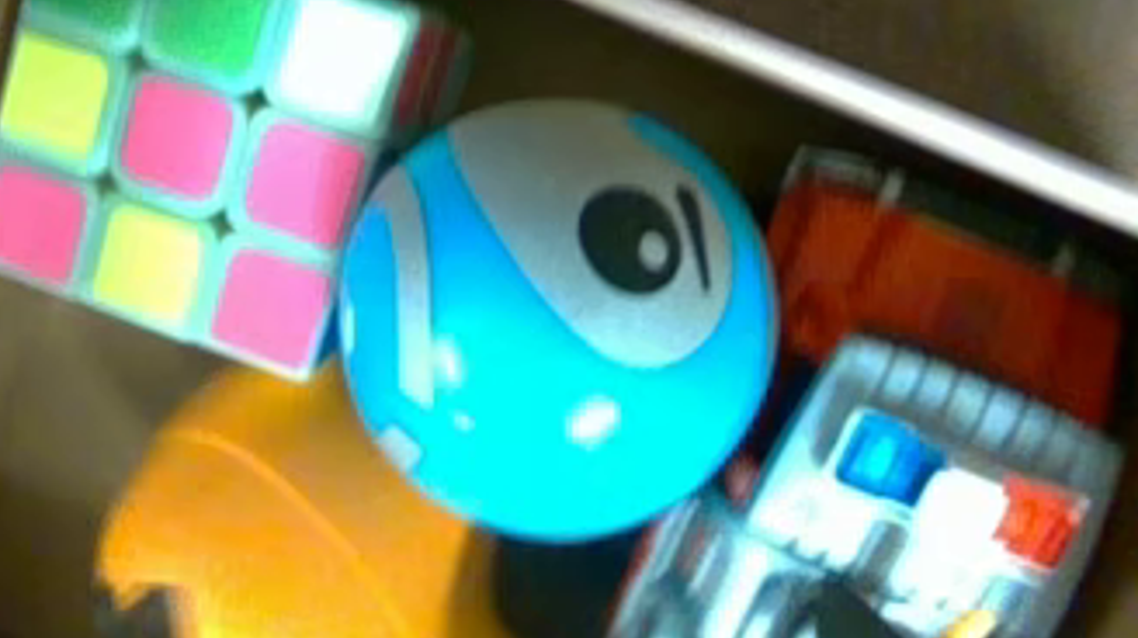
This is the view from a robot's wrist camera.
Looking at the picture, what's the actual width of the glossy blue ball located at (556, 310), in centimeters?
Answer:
The glossy blue ball located at (556, 310): about 5.5cm.
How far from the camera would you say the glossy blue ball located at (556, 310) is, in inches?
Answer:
That's 5.3in.
